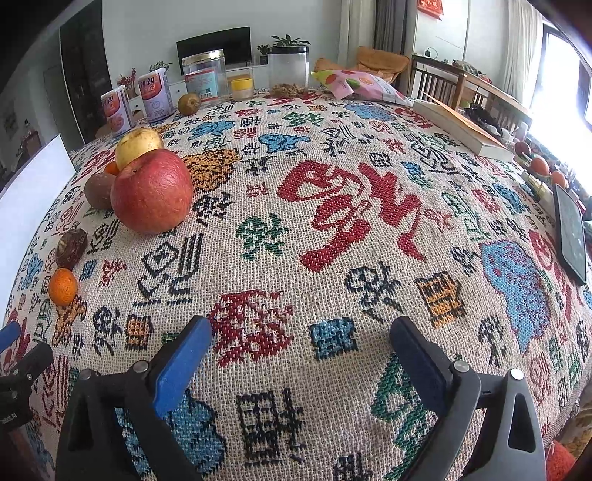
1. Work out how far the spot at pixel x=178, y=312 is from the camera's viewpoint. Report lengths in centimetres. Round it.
12 cm.
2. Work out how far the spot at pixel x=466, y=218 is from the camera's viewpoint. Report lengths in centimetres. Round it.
16 cm.
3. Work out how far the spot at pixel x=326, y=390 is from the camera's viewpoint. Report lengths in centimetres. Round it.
9 cm.
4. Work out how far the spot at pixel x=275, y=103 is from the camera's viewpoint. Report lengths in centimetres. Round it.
36 cm.
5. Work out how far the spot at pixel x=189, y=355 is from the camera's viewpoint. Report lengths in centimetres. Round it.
8 cm.
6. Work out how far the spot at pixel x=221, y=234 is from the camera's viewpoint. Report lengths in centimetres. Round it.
15 cm.
